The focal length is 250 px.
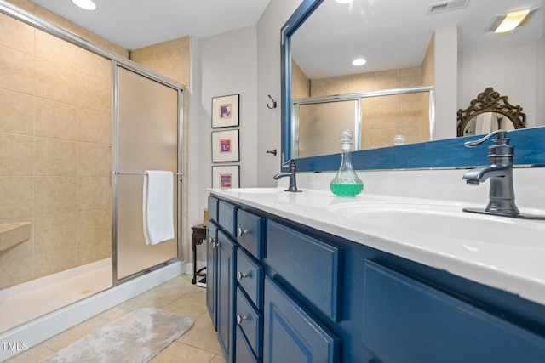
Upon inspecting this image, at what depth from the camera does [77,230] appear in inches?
97.1

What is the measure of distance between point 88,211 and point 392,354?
299 cm

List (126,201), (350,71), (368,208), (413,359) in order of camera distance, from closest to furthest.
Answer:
(413,359)
(368,208)
(350,71)
(126,201)

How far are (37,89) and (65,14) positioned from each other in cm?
75

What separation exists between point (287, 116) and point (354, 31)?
0.71 meters

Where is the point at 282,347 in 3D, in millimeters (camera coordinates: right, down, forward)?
(23, 397, 608)

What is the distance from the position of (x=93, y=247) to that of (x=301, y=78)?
102 inches

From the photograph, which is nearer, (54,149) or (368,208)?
(368,208)

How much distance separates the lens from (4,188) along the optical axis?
2.00 metres

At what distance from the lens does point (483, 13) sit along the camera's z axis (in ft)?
2.37

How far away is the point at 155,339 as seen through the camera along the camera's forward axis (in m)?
1.54

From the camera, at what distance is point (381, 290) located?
0.33 metres

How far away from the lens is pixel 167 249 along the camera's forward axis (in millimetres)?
2512

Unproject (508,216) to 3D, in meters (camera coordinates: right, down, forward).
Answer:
(0.51, 0.08, 0.55)

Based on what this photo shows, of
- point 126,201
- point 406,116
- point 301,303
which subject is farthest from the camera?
point 126,201

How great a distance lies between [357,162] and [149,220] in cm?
182

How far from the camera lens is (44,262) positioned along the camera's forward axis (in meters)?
2.23

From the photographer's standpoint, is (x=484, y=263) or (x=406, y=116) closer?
(x=484, y=263)

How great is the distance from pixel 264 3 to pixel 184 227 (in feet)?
7.38

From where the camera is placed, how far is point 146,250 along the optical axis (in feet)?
7.55

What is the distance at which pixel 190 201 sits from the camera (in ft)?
8.81

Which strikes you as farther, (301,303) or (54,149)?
(54,149)

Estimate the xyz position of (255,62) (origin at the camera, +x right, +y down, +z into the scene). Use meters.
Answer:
(-0.16, -1.16, 2.48)
